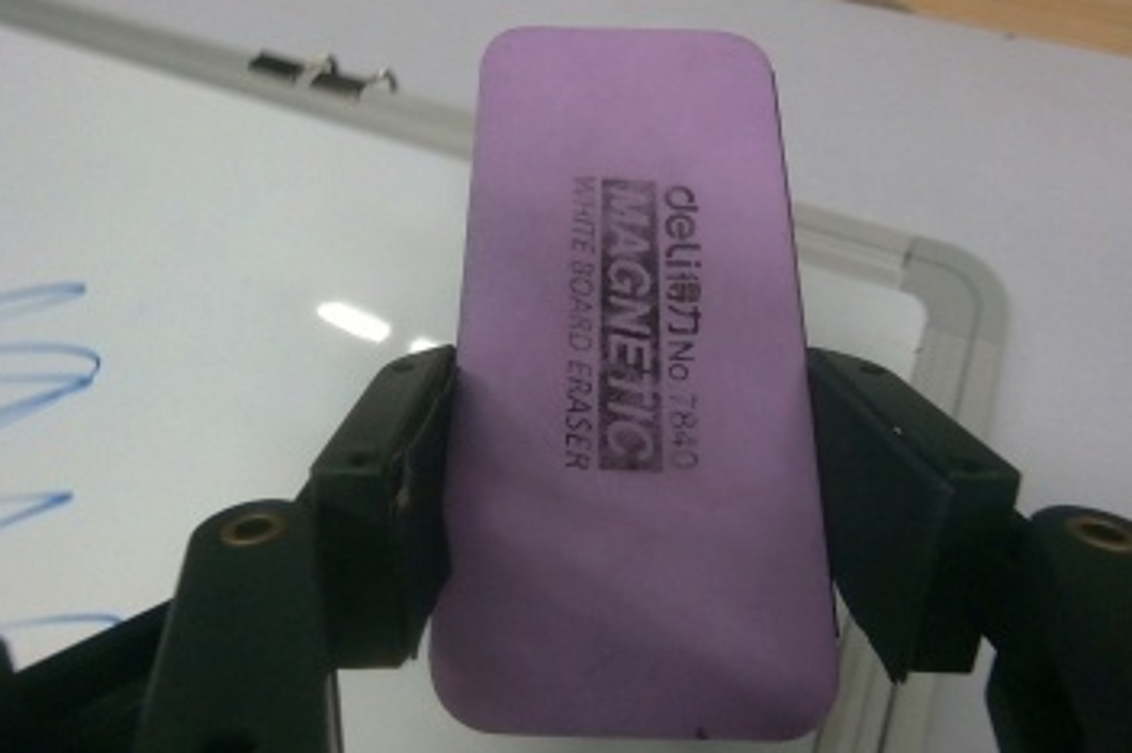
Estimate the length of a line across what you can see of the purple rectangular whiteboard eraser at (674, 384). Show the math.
Physical size ≈ 4.4 cm
Endpoints: (458, 384), (805, 384)
Apparent size = 805 - 458 = 347 px
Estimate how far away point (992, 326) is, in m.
0.17
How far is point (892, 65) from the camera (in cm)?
22.7
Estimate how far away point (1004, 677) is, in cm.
6.6
